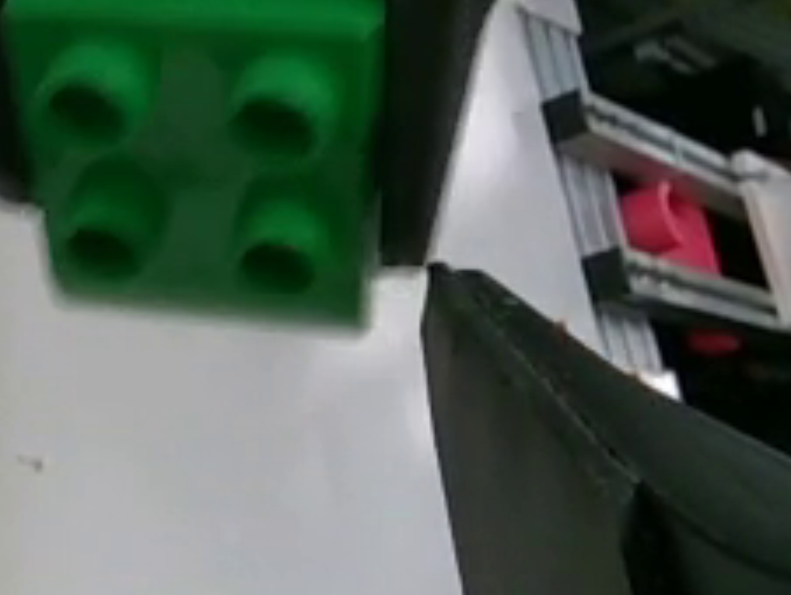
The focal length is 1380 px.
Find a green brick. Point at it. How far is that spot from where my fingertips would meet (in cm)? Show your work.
Where the fingertips would meet: at (139, 298), depth ≈ 14.9 cm
Green brick: at (197, 5), depth ≈ 11.4 cm
Ahead = object depth − fingertip depth = 11.4 − 14.9 = -3.5 cm
Right of the fingertips ≈ 0.6 cm
Down from the fingertips ≈ -2.9 cm
Distance = √(ahead² + right² + down²) = √((-3.5)² + 0.6² + (-2.9)²) = 4.6 cm
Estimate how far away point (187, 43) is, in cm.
11.5
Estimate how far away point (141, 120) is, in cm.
11.7
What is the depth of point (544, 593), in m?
0.101
